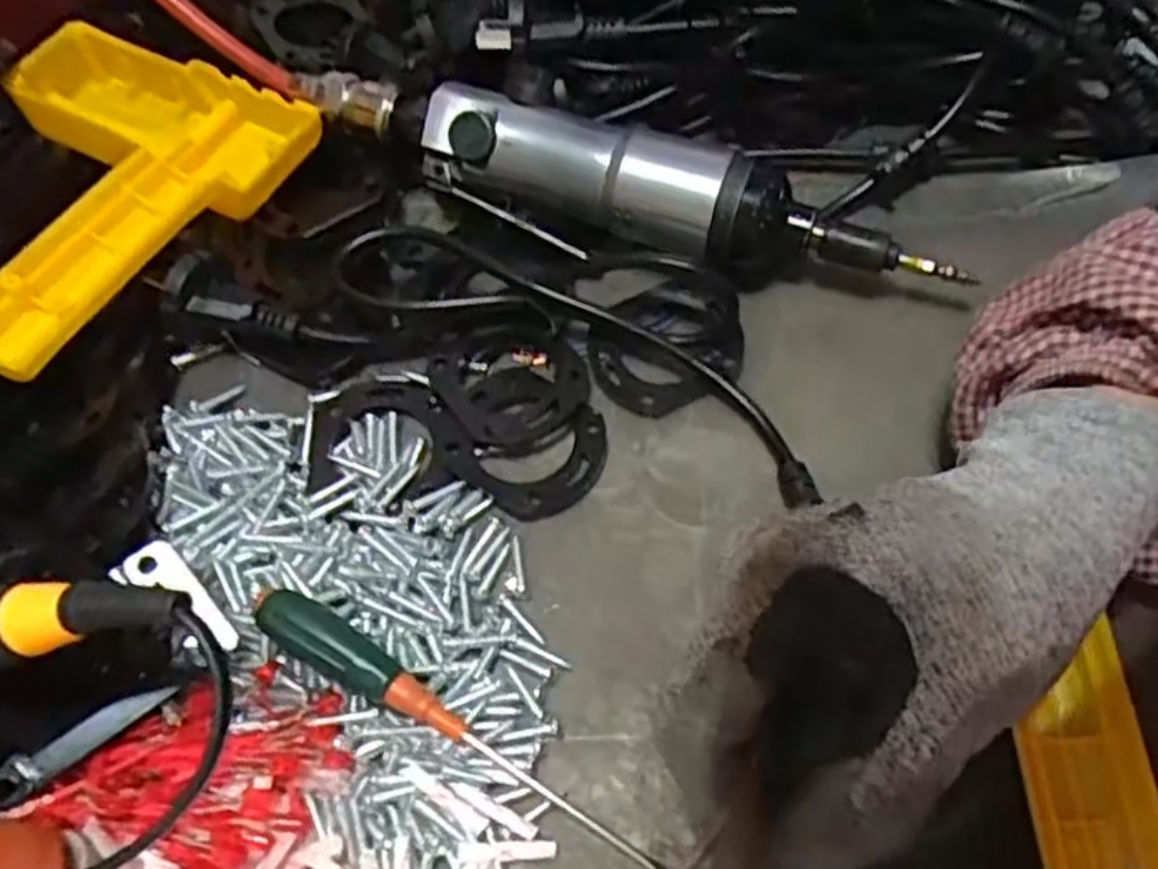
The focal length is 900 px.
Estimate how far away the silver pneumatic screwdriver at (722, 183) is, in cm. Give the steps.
Edge pixels: (430, 96), (975, 283)
True span across the view ≈ 22.0 cm
Apparent span = sqrt((975 - 430)^2 + (283 - 96)^2) = 576 px
Depth = focal length * true span / apparent span = 900 * 22.0 / 576 = 34.4 cm
